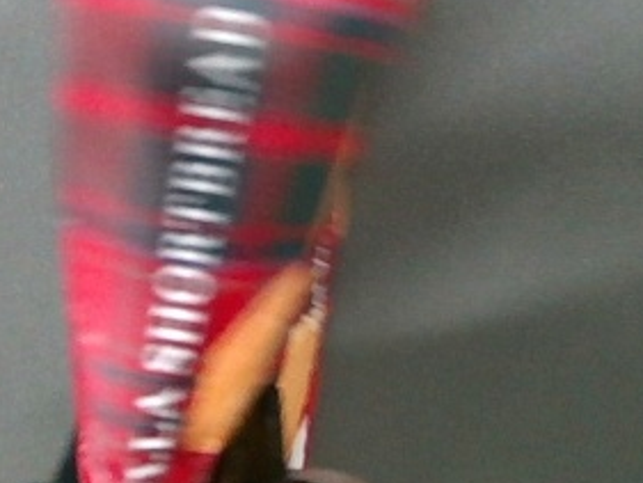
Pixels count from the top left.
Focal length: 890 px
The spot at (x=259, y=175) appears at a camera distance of 0.136 meters.
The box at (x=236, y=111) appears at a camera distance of 0.134 meters.
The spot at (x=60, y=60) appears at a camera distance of 0.196 meters.
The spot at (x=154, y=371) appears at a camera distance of 0.131 meters.
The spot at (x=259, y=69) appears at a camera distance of 0.136 meters.
